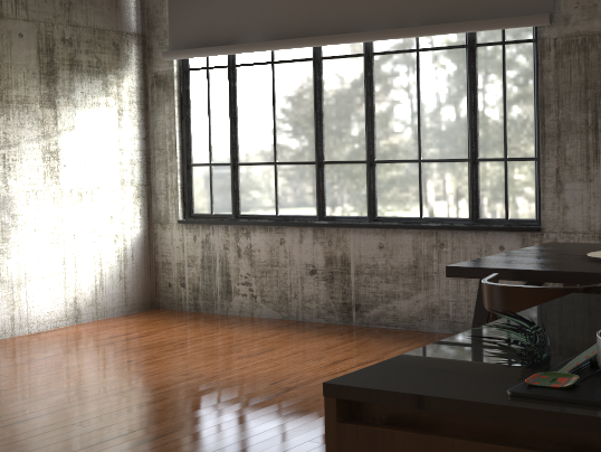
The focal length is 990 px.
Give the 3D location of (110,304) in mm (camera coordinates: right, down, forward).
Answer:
(-2006, 832, 10807)

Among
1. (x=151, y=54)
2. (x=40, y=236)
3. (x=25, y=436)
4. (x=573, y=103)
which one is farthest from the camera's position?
(x=151, y=54)

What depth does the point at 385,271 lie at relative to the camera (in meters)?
9.45

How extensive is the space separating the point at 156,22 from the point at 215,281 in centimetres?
290

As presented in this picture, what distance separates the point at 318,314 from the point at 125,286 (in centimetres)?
231

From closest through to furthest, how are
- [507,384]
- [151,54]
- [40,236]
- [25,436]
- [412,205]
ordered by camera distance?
[507,384], [25,436], [412,205], [40,236], [151,54]

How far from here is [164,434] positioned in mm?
6178

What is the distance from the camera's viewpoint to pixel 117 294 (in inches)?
429

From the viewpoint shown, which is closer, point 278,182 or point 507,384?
point 507,384

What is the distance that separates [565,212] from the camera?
8.30m

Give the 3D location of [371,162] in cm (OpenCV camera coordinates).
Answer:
(69, -61, 956)

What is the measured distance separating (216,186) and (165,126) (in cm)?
90

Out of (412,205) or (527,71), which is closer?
(527,71)

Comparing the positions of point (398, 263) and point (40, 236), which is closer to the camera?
point (398, 263)

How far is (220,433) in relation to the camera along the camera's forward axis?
20.2ft

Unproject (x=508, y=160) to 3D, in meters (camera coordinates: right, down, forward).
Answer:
(1.86, -0.58, 8.69)

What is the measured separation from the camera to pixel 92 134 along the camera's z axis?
10552mm

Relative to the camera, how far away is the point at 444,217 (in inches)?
360

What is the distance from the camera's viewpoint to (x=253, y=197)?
34.5 feet

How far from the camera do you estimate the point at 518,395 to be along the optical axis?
1.66 m

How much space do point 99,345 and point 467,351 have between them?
7.55m

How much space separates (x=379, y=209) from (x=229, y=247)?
1.88 meters

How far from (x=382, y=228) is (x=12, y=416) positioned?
396 cm
